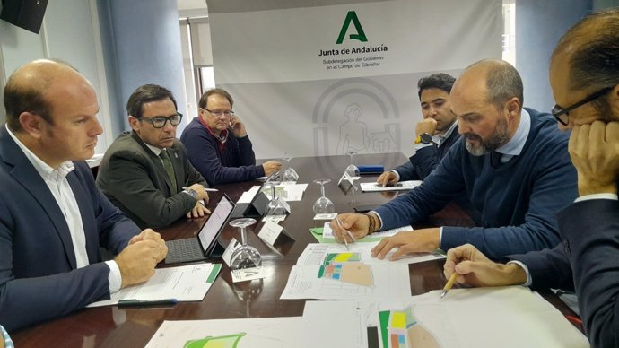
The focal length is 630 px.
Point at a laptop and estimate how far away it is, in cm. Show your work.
Pixel: (202, 238)
Opposite edges: (166, 263), (233, 204)
Size in pixels = sqrt((233 - 166)^2 + (263 - 204)^2) = 89 px
Actual size: about 29.4 cm
Depth = focal length * actual size / size in pixels = 630 * 29.4 / 89 = 208.1 cm
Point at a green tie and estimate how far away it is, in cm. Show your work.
Pixel: (169, 169)
Opposite edges: (162, 151), (176, 192)
Size in pixels = sqrt((176 - 162)^2 + (192 - 151)^2) = 43 px
Actual size: about 21.2 cm
Depth = focal length * actual size / size in pixels = 630 * 21.2 / 43 = 310.6 cm
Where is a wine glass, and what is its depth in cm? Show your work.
Pixel: (245, 249)
Opposite edges: (242, 219), (246, 267)
Size in pixels = sqrt((246 - 242)^2 + (267 - 219)^2) = 48 px
Actual size: about 14.6 cm
Depth = focal length * actual size / size in pixels = 630 * 14.6 / 48 = 191.6 cm
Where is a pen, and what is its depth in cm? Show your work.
Pixel: (146, 302)
Opposite edges: (118, 303), (176, 301)
Size in pixels = sqrt((176 - 118)^2 + (303 - 301)^2) = 58 px
Actual size: about 15.6 cm
Depth = focal length * actual size / size in pixels = 630 * 15.6 / 58 = 169.4 cm
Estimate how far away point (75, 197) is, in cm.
209.0
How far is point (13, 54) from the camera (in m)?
3.790
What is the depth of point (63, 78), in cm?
190.7
